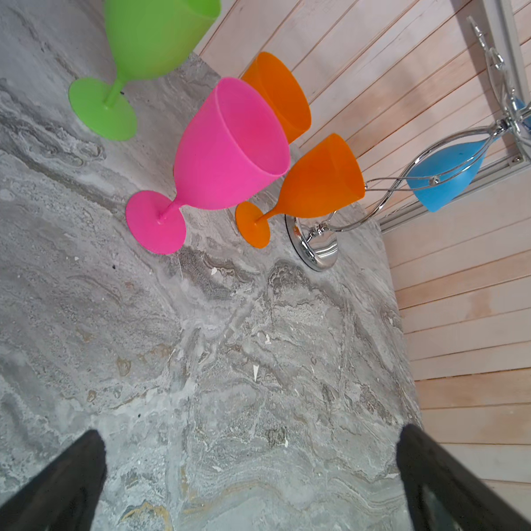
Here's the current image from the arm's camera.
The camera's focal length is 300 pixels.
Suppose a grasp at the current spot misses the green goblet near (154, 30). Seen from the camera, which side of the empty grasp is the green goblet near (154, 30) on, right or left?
left
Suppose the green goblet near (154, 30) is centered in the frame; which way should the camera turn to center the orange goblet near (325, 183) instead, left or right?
right
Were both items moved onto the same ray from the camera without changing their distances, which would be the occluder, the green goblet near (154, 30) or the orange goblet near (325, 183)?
the green goblet
